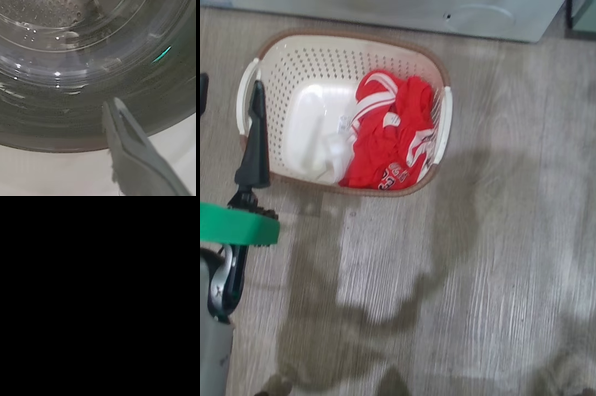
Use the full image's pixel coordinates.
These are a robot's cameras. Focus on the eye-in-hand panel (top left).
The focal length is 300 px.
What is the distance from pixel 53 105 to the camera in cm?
39.8

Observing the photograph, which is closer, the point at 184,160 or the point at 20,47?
the point at 20,47

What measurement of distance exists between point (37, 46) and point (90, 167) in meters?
0.245

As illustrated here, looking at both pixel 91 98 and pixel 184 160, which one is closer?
pixel 91 98

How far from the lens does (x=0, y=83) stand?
0.377 metres

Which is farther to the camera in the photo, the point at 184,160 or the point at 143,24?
the point at 184,160

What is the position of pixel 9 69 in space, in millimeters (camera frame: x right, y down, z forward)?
(-121, -39, 394)

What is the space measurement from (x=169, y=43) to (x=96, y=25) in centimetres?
9.7

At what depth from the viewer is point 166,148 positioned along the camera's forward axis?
52.8 cm

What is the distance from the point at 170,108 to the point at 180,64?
0.062m

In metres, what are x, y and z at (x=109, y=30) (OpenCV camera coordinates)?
(0.015, -0.092, 0.406)

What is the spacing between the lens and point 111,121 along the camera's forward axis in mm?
101

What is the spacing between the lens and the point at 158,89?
1.321ft

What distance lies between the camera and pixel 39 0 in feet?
1.201

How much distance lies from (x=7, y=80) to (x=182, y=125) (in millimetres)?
284

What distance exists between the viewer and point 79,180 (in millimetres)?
554

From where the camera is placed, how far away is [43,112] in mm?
398

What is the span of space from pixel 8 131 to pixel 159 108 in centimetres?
20.5

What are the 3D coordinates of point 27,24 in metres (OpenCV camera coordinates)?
(-0.094, -0.098, 0.382)

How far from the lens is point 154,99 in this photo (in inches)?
16.10

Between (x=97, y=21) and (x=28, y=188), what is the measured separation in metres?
0.337
